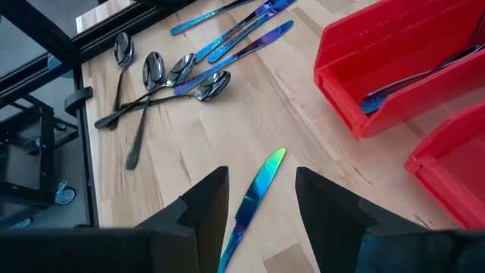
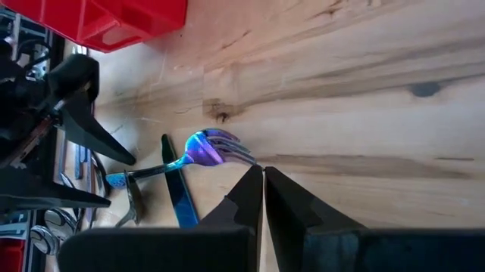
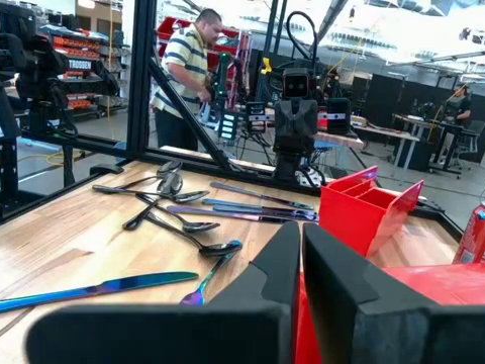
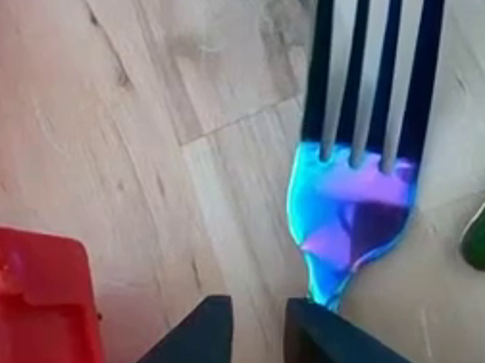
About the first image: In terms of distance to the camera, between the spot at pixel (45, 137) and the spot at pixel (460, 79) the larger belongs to the spot at pixel (45, 137).
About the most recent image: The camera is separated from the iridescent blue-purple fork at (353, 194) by 12.9 cm.
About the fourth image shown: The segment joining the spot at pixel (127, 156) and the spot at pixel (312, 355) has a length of 8.1 cm.
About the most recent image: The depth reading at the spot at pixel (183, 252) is 14.2 cm.
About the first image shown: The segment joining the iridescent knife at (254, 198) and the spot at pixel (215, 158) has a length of 7.7 cm.
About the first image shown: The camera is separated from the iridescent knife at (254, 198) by 29.1 cm.
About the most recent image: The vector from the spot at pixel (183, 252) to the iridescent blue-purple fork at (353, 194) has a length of 4.1 cm.
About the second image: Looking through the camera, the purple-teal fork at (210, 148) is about 13.8 cm away.
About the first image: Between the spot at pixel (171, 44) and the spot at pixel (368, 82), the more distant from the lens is the spot at pixel (171, 44).
